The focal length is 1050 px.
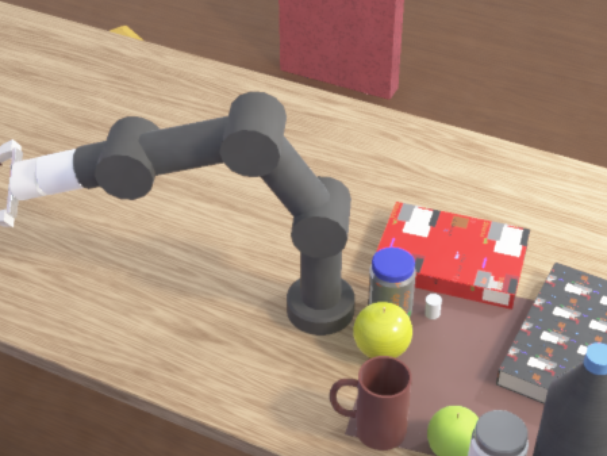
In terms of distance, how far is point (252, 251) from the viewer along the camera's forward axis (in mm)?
1663

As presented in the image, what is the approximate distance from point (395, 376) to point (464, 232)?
35.4 centimetres

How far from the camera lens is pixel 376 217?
1.720 metres

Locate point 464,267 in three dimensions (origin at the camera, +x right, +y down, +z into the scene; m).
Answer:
(0.243, 0.059, 1.588)

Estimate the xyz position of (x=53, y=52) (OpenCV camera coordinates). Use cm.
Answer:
(-49.8, -35.0, 208.6)

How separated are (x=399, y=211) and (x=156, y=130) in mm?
472

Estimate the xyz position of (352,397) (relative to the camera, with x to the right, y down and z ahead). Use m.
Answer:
(0.067, 0.232, 1.450)

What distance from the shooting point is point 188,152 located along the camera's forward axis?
1.344 m

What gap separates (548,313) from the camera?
1.517m

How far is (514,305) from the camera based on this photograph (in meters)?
1.573

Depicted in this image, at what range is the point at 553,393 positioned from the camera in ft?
3.762

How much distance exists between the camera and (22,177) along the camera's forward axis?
4.656 ft

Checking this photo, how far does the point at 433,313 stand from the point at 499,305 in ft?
0.345

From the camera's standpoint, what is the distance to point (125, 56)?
2.074 m

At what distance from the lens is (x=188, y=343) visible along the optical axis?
4.995 ft

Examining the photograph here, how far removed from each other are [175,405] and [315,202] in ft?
1.110

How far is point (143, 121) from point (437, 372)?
53.4cm
